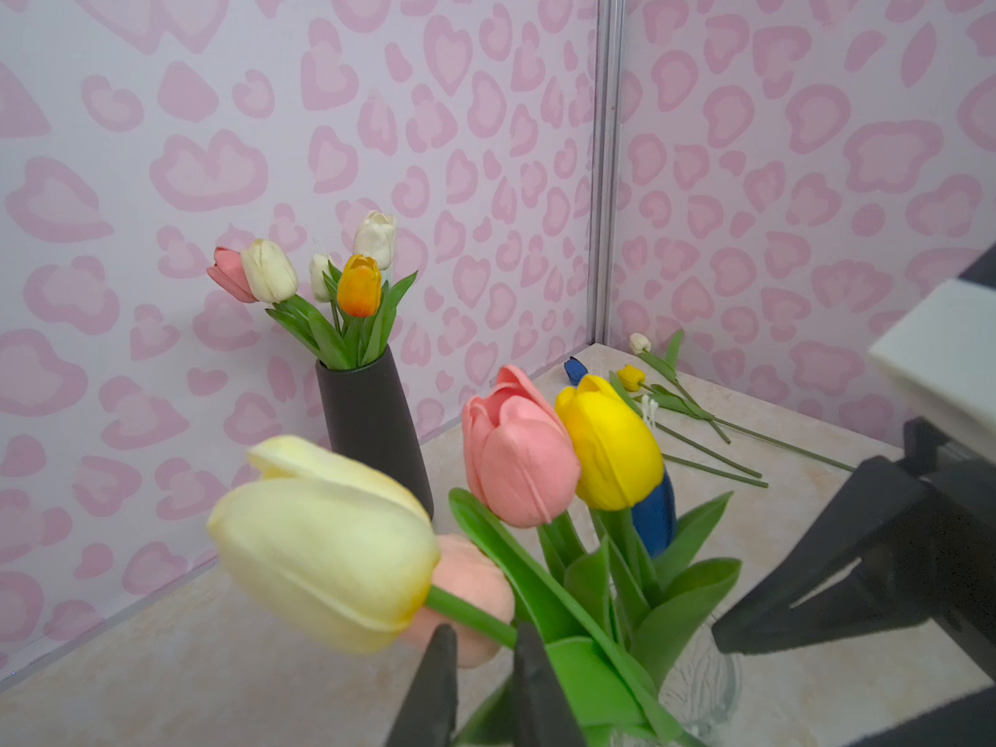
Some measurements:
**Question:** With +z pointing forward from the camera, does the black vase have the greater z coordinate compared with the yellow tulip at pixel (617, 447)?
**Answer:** Yes.

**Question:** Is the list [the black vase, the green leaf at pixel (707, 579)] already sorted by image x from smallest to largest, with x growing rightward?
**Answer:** Yes.

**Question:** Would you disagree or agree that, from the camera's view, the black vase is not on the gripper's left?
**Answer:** Disagree.

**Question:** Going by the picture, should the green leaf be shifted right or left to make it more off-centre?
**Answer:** Right.

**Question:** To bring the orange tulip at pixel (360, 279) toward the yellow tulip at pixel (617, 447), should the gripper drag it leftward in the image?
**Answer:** No.

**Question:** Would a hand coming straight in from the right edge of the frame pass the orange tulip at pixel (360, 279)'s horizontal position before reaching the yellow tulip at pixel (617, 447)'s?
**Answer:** No.

